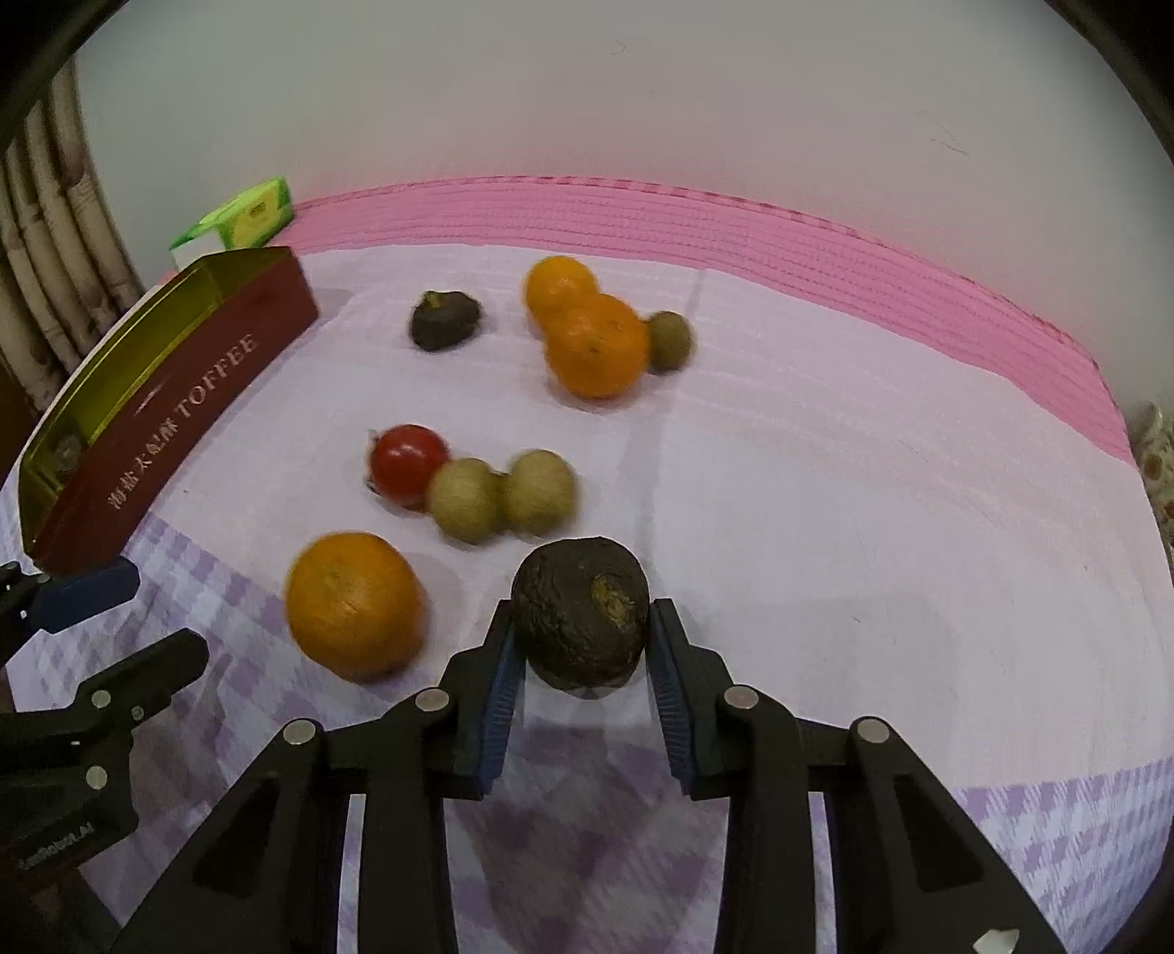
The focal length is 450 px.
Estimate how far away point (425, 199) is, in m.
0.335
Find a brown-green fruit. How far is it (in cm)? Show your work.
Position in the image: (580, 594)
Opposite edges: (575, 538), (585, 686)
Size in the image = √((585 - 575)² + (686 - 538)²) = 148 px
Actual size ≈ 3.7 cm
Distance from the camera = focal length · actual size / size in the image = 450 · 3.7 / 148 = 11.2 cm
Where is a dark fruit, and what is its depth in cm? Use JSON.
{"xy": [446, 319], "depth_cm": 19.0}
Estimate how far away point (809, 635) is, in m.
0.122
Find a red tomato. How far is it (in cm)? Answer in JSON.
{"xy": [405, 455], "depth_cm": 13.7}
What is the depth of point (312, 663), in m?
0.119
